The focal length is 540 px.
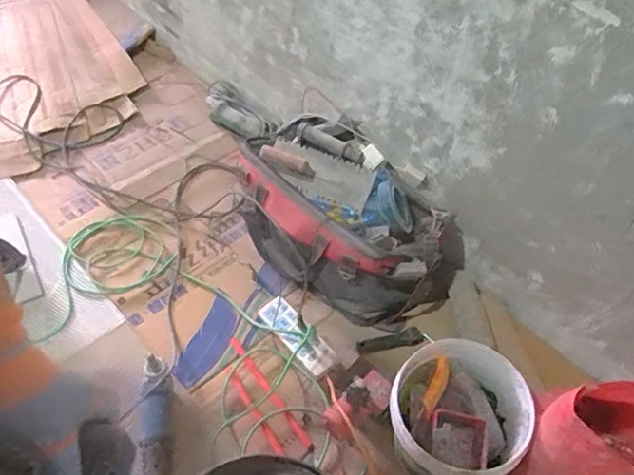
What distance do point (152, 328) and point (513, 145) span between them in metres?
0.906

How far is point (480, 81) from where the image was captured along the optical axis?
41.67 inches

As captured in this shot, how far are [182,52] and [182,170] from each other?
0.480 metres

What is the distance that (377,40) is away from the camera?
1207 millimetres

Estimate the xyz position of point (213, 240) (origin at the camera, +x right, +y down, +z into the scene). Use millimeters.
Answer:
(-280, 9, 1465)

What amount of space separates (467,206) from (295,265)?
0.423 meters

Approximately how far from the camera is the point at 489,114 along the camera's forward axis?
3.575 feet

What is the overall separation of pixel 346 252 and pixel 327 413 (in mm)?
327

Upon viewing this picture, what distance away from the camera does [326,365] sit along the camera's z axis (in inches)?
48.35

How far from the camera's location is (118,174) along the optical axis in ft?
5.169

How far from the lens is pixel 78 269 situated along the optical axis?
1.365 m

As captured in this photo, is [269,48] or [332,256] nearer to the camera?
[332,256]

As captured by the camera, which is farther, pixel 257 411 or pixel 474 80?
pixel 257 411

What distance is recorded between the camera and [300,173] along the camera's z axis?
126.6 centimetres

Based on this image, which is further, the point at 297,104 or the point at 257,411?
the point at 297,104

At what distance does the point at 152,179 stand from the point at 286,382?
2.418 ft

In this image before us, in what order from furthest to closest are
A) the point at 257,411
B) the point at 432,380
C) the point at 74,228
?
1. the point at 74,228
2. the point at 257,411
3. the point at 432,380

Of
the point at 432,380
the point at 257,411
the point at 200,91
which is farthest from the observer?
the point at 200,91

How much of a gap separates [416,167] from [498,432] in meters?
0.608

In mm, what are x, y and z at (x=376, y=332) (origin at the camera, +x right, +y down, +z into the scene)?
(144, 229, 1303)

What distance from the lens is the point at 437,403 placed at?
40.46 inches

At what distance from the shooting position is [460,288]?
51.77 inches

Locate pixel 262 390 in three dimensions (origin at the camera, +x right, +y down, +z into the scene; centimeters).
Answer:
(-12.1, 34.2, 120.8)
